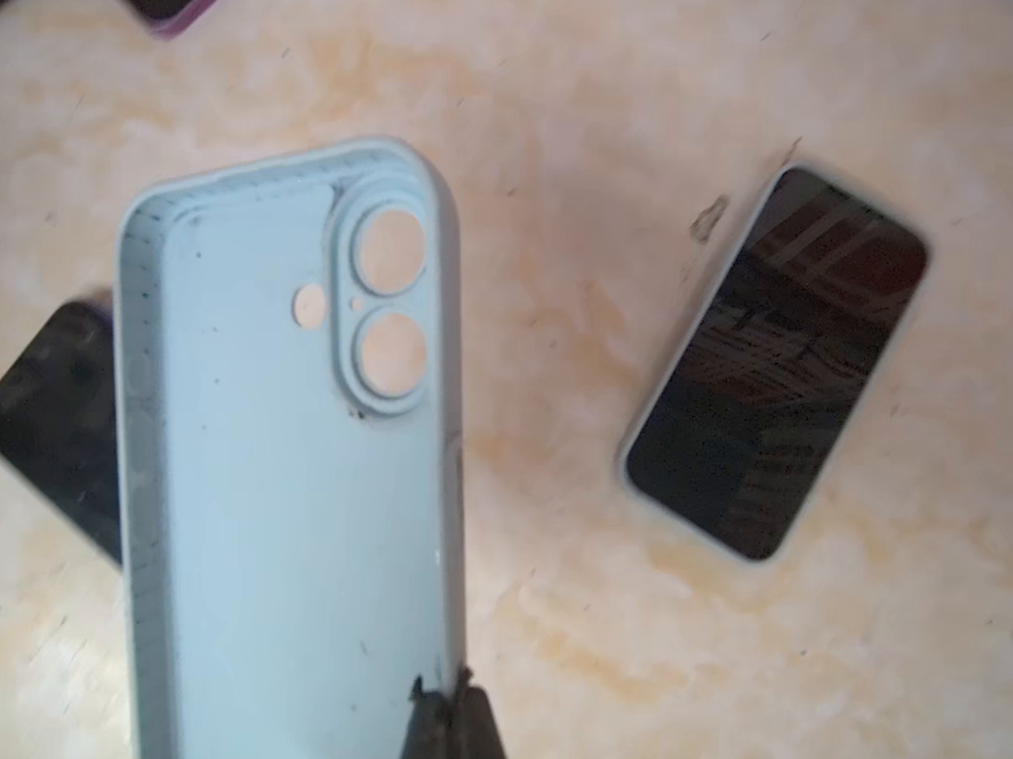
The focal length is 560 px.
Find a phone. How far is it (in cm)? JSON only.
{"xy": [729, 447], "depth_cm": 22.5}
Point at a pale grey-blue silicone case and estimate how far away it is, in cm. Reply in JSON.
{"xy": [288, 479], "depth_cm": 11.1}
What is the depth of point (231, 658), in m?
0.12
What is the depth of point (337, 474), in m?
0.11
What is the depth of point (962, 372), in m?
0.24
